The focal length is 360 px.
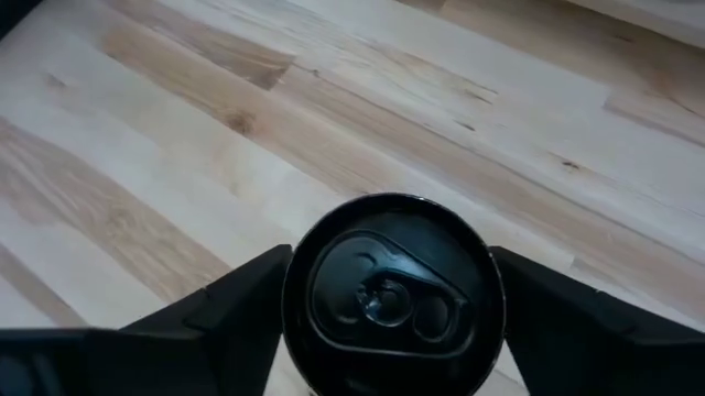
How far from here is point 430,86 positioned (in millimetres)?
284

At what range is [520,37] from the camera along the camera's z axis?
0.943ft

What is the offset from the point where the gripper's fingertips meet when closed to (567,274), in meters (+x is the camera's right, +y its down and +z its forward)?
(0.126, 0.029, 0.120)

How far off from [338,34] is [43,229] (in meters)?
0.295

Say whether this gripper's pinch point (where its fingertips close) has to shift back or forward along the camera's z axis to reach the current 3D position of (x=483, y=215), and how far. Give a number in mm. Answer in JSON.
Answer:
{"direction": "forward", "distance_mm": 139}

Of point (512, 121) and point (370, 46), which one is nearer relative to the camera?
point (512, 121)

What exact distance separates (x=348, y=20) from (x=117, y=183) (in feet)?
0.790

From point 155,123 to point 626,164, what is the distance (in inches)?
14.49

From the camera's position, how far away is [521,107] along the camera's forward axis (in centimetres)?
26.9

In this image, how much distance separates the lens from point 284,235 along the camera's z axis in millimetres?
261

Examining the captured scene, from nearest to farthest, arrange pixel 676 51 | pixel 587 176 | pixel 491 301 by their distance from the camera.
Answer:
1. pixel 491 301
2. pixel 587 176
3. pixel 676 51

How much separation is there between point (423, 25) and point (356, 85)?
0.260ft

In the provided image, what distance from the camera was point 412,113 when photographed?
278mm

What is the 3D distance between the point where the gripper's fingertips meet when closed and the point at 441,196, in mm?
156

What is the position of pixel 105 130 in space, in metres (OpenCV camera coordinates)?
(-0.221, -0.062, 0.312)

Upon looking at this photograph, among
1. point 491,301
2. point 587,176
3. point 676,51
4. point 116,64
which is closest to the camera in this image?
point 491,301

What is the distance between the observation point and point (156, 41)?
33.5 centimetres

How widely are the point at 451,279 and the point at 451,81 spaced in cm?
22.9

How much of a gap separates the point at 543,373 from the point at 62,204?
1.182 feet

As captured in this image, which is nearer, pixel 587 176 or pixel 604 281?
pixel 604 281

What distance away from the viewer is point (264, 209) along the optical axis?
27.0 centimetres

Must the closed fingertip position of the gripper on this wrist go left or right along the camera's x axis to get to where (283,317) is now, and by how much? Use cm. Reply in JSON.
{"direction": "left", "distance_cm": 2.9}

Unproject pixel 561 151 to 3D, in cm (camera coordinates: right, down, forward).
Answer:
(14.7, -3.5, 25.5)

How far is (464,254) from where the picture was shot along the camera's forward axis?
94 mm

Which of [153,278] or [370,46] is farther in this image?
[370,46]

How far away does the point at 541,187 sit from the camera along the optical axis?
0.815 ft

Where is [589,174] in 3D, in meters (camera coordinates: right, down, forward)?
(0.163, -0.018, 0.247)
